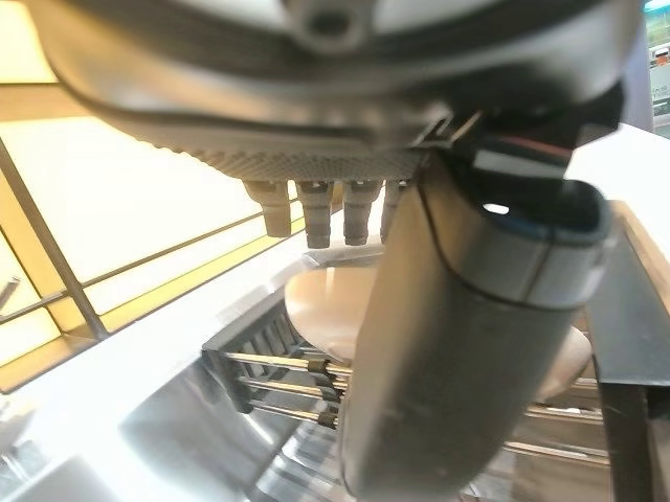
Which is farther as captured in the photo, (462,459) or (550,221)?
(462,459)

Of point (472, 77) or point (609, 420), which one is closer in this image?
point (472, 77)

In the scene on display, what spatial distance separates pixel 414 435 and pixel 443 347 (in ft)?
0.092

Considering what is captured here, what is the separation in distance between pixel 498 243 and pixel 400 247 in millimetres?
20

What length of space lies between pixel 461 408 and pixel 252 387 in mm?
328

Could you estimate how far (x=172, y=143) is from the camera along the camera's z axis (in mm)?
61

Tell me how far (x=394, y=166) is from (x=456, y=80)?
0.077ft

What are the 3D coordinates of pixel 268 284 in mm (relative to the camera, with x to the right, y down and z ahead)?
(-109, 29, 425)

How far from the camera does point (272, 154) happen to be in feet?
0.227

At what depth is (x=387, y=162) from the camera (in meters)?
0.068

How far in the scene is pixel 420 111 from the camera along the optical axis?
52 mm

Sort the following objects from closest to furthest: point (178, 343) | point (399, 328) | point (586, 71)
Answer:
point (586, 71), point (399, 328), point (178, 343)

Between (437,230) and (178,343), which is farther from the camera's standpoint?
(178,343)

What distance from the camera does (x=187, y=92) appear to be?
5.0 cm

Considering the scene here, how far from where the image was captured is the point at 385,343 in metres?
0.074

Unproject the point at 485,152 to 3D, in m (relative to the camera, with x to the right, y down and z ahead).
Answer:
(0.024, -0.020, 0.056)

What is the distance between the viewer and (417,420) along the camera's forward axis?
73mm

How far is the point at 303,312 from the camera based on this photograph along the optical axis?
21.1 cm

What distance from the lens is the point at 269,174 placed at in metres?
0.083

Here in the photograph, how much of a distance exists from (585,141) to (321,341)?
186mm

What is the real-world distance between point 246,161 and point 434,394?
0.227ft

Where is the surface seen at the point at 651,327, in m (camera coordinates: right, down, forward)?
(0.139, 0.029, 0.144)

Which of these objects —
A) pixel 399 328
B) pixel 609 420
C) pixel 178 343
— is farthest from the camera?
pixel 178 343
